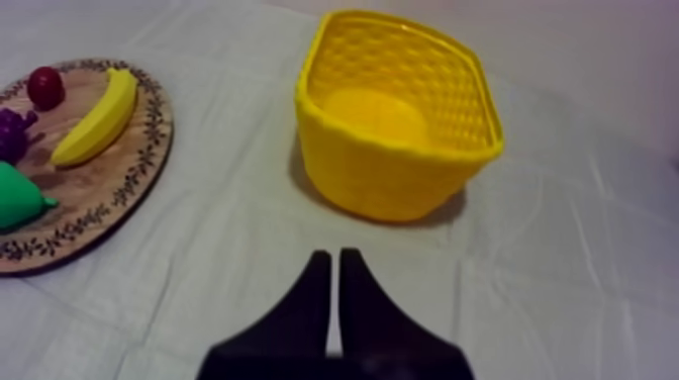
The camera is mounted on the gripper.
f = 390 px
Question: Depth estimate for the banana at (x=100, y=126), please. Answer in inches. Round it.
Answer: Approximately 13 in.

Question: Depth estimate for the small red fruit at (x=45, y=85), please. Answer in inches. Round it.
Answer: Approximately 13 in.

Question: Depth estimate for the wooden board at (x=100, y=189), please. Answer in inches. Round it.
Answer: Approximately 12 in.

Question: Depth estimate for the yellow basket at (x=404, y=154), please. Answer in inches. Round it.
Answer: Approximately 11 in.

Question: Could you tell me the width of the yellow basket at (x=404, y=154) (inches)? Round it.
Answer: roughly 7 in

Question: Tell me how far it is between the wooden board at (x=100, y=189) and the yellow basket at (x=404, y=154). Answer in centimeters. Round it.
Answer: ~27 cm

